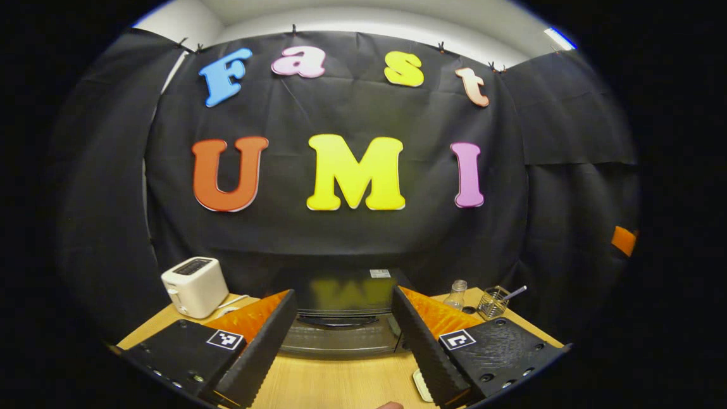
Please tell me the depth of the spot at pixel <459, 134> as seen from the camera.
approx. 68.5 cm
What distance separates the closed oven at pixel <340, 328> from the camera?
approx. 24.3 cm
Could you estimate how far the spot at pixel <216, 304> is from the camera?
approx. 40.5 cm
The spot at pixel <351, 247>: less than 40 cm from camera? True or false?
false
Estimate depth: the spot at pixel <310, 137>.
approx. 61.4 cm
How far is the spot at pixel <310, 137> located from the closed oven at pixel <340, 328>?
approx. 60.2 cm
What's the range from the camera to the spot at pixel <470, 306>?
approx. 49.6 cm
